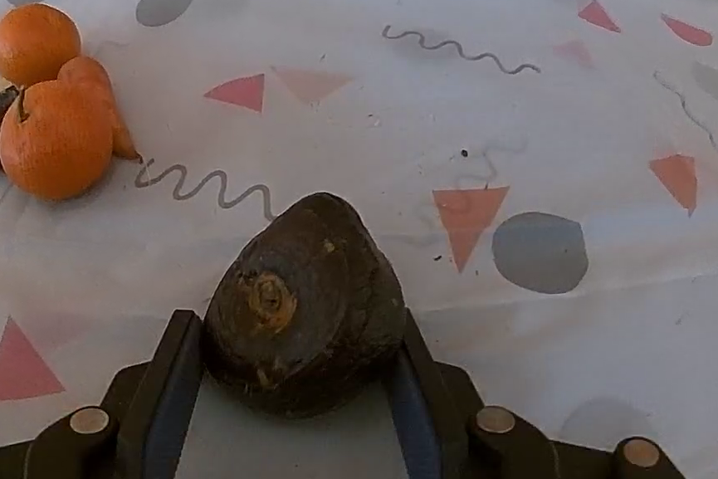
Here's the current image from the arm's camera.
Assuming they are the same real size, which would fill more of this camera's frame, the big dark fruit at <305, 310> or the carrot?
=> the big dark fruit
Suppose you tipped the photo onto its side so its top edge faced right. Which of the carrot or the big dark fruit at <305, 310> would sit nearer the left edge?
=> the big dark fruit
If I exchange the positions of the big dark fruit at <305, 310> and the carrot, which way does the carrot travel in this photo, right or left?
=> right
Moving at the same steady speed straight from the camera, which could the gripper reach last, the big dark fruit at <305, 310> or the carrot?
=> the carrot
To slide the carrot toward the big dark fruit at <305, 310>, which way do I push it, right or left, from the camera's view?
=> right
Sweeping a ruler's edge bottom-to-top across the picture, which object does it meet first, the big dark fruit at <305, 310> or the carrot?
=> the big dark fruit
